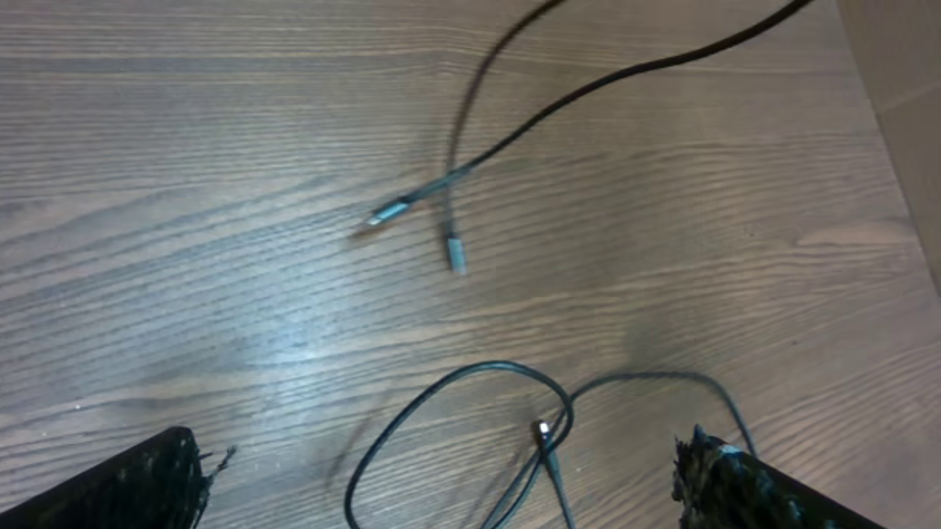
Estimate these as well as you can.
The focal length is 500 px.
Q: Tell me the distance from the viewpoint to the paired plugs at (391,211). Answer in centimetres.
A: 37.9
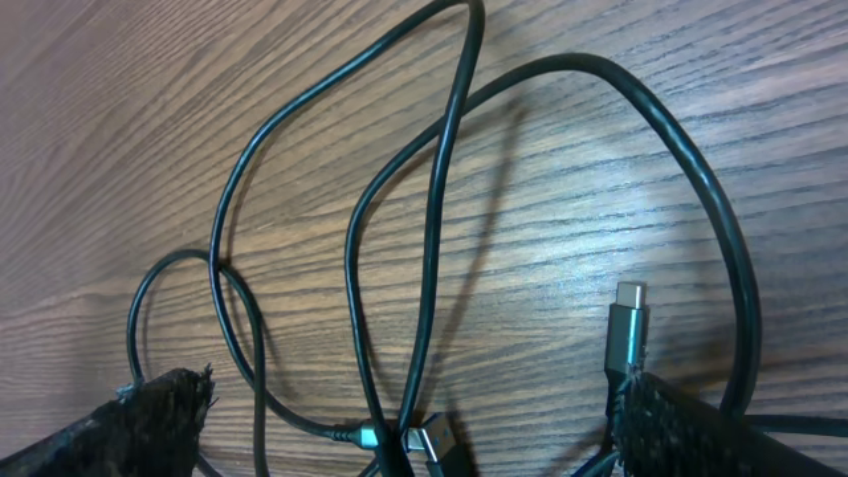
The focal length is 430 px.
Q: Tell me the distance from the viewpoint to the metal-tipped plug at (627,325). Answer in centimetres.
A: 13.5
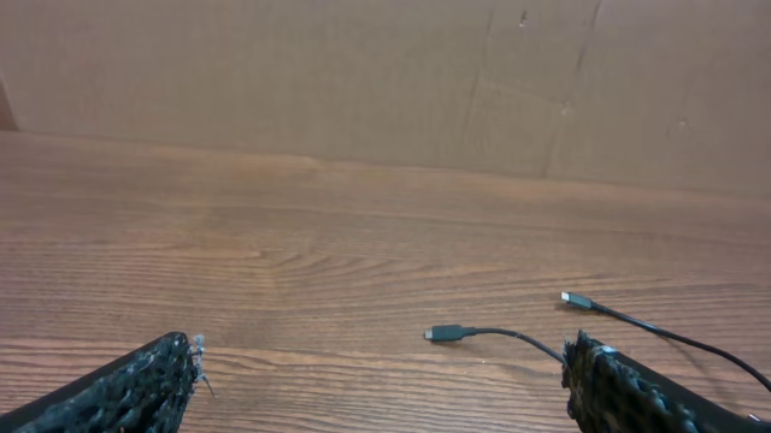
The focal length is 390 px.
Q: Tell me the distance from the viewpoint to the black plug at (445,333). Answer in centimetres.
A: 31.6
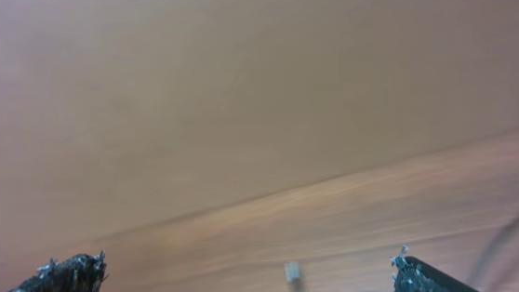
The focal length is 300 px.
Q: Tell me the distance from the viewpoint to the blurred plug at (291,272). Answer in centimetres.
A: 49.4
